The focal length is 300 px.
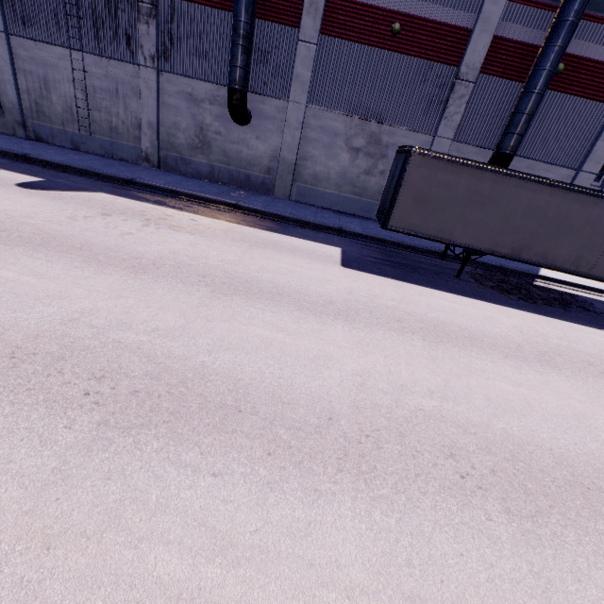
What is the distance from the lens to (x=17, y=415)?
345cm

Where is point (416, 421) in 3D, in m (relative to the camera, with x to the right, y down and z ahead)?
(1.78, 1.85, 4.68)

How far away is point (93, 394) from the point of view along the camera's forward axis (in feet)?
12.8

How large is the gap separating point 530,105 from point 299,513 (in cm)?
1863

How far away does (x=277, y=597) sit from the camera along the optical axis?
8.36ft

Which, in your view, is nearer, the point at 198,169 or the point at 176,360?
the point at 176,360

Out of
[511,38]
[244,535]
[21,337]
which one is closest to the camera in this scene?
[244,535]

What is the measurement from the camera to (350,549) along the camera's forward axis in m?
2.97

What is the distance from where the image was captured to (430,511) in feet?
11.4

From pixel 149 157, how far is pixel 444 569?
836 inches

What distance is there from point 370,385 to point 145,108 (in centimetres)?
1933

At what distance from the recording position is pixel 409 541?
3.15m

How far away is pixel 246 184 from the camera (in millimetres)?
18172

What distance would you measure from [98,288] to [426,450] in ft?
21.5

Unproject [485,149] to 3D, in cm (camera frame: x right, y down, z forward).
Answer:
(991, -823, 1631)

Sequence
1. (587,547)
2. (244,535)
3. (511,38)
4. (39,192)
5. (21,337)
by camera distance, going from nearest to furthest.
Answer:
1. (244,535)
2. (587,547)
3. (21,337)
4. (39,192)
5. (511,38)

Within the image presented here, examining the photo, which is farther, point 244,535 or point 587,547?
point 587,547

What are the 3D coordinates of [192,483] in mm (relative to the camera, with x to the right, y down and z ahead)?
(-1165, 1926, 3201)

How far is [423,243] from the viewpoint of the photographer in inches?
600

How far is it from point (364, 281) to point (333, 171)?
10524mm

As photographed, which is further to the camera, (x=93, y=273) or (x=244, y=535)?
(x=93, y=273)

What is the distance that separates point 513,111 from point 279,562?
19090 mm

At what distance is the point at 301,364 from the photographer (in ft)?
17.4
